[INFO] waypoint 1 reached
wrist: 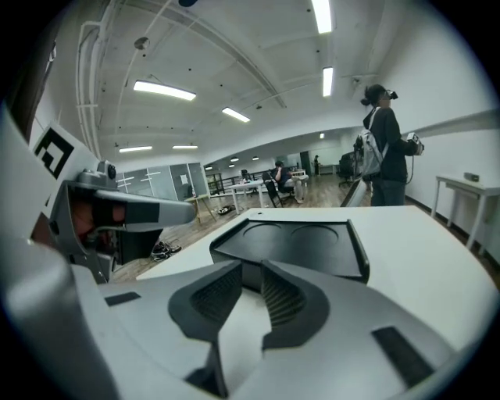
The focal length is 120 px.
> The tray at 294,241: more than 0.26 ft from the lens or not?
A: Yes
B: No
A: Yes
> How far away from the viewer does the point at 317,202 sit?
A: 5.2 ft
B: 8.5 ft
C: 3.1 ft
B: 8.5 ft
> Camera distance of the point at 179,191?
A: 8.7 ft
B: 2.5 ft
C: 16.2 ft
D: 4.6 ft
C: 16.2 ft
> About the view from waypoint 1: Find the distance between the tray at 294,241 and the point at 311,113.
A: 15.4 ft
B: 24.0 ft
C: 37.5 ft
A: 15.4 ft
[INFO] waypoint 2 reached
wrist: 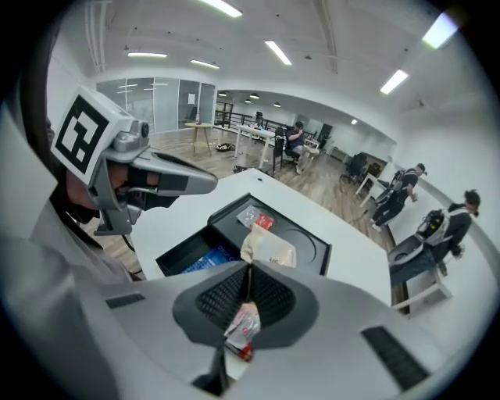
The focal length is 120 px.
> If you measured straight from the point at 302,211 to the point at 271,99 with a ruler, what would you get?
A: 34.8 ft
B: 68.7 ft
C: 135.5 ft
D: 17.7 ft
D: 17.7 ft
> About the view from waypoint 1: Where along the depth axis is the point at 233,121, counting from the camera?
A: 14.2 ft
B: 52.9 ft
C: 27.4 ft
A: 14.2 ft
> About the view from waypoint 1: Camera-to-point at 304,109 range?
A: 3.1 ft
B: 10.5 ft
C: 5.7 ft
B: 10.5 ft
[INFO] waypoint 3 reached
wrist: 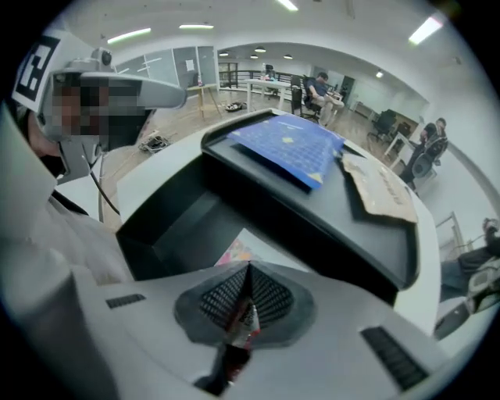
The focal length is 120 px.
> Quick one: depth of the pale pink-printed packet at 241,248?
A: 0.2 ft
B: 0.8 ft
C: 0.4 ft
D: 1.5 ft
C: 0.4 ft
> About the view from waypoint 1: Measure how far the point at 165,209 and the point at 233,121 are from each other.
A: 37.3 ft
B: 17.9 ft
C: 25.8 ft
B: 17.9 ft
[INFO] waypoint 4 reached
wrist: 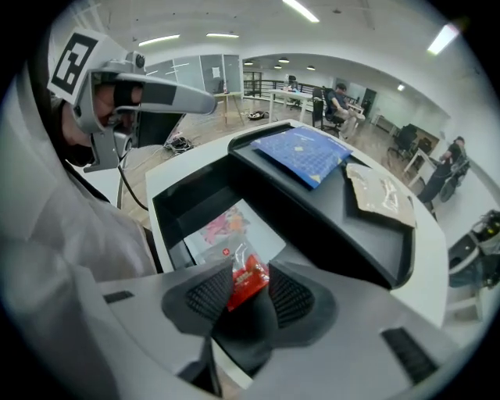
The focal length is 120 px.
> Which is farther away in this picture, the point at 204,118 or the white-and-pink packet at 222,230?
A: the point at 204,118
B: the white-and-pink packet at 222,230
A: the point at 204,118
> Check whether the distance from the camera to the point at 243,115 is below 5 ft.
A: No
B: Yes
A: No
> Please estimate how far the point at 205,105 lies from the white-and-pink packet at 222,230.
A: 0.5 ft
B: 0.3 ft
A: 0.5 ft
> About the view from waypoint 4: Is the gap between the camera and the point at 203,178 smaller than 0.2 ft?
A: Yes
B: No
B: No
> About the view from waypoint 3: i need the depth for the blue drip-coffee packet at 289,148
0.3 ft
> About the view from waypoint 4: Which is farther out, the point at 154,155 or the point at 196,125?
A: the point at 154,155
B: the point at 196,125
B: the point at 196,125
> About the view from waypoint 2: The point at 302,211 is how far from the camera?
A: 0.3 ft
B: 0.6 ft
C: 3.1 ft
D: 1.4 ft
D: 1.4 ft
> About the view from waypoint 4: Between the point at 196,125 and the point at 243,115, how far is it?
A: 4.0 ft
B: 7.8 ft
A: 4.0 ft
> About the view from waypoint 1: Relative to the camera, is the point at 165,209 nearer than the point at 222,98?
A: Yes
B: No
A: Yes
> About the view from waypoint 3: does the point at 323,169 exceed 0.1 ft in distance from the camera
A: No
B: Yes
B: Yes
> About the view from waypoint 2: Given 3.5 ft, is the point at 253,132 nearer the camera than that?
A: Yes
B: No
B: No
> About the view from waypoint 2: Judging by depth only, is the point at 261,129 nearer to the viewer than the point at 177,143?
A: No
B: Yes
B: Yes
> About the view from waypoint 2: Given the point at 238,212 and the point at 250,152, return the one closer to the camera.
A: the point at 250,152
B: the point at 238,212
B: the point at 238,212
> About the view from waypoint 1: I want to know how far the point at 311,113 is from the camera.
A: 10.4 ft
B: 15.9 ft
A: 10.4 ft
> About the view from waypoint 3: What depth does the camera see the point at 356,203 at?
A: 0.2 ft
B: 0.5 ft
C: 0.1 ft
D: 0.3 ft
D: 0.3 ft
